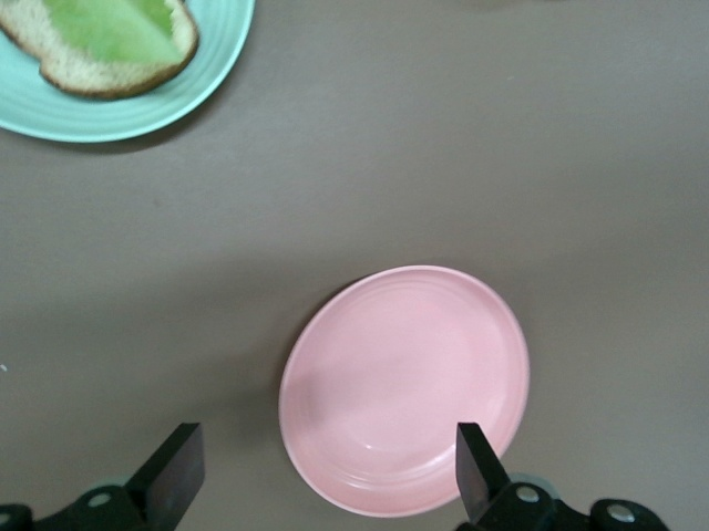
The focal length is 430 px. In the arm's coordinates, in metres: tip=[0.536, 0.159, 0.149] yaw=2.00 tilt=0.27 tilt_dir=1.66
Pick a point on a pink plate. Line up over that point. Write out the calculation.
Pink plate: pixel (414, 353)
Spot straight below the gripper: (289, 320)
Gap right in the picture ≈ 0.096 m
Gap up in the picture ≈ -0.035 m
Picture right, in the arm's axes = (cos(yaw), sin(yaw)) = (cos(2.00), sin(2.00)) = (-0.416, 0.909)
Picture up, in the arm's axes = (-sin(yaw), cos(yaw)) = (-0.909, -0.416)
Move = gap right × picture right + gap up × picture up = 0.096 × (-0.416, 0.909) + (-0.035) × (-0.909, -0.416) = (-0.008, 0.102) m
Goal = tip + move = (0.536, 0.159) + (-0.008, 0.102) = (0.528, 0.261) m
Distance to move = √((-0.008)² + 0.102²) = 0.102 m
Lined up to begin with (within 0.02 m)? 0.102 ≥ 0.02, so no
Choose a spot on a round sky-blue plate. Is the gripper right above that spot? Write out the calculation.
Round sky-blue plate: pixel (36, 110)
Spot straight below the gripper: (289, 320)
Gap right in the picture ≈ -0.137 m
Gap up in the picture ≈ 0.140 m
Picture right, in the arm's axes = (cos(yaw), sin(yaw)) = (cos(2.00), sin(2.00)) = (-0.416, 0.909)
Picture up, in the arm's axes = (-sin(yaw), cos(yaw)) = (-0.909, -0.416)
Move = gap right × picture right + gap up × picture up = -0.137 × (-0.416, 0.909) + 0.140 × (-0.909, -0.416) = (-0.070, -0.183) m
Goal = tip + move = (0.536, 0.159) + (-0.070, -0.183) = (0.466, -0.024) m
Distance to move = √((-0.070)² + (-0.183)²) = 0.196 m
Lined up (within 0.02 m)? 0.196 ≥ 0.02, so no
